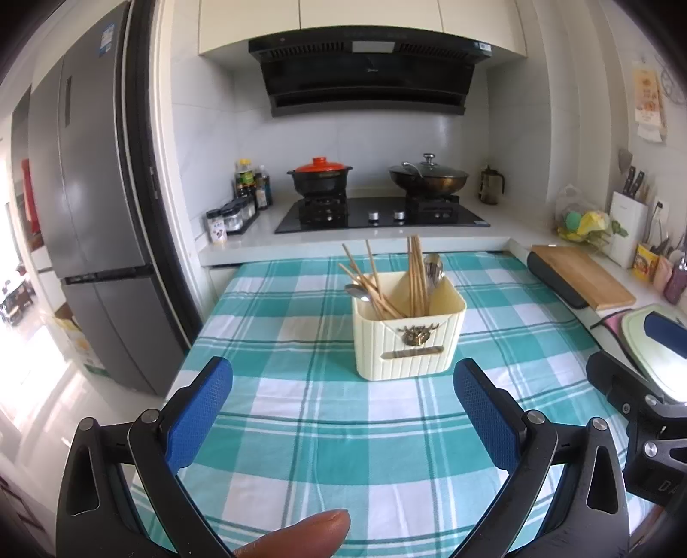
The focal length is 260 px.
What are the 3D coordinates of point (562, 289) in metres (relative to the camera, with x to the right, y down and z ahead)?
(0.555, 0.012, 0.492)

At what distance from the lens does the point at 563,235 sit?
71.8 centimetres

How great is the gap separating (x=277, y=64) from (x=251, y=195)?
0.60 meters

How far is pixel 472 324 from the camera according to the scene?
49.7 cm

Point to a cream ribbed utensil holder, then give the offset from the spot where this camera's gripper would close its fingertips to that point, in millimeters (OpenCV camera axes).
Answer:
(408, 343), offset (95, 47, 226)

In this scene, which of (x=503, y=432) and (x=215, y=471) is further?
(x=215, y=471)

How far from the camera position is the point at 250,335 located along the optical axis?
516mm

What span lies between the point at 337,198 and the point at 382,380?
0.75 metres

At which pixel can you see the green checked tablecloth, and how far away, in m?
(301,429), 0.333 m

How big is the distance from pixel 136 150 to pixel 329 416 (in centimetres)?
82.9

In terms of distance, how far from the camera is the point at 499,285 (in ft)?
2.00

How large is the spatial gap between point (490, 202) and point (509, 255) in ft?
1.68

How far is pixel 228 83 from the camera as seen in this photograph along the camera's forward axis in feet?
2.87

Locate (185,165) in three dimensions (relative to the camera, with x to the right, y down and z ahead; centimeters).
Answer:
(-49.1, -37.7, 67.3)

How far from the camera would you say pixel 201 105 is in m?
0.70

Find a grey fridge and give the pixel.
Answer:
(90, 214)

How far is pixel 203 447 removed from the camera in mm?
296

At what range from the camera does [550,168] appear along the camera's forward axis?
68.8cm

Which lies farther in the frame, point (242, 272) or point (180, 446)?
point (242, 272)

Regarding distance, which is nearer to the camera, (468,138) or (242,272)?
(242,272)
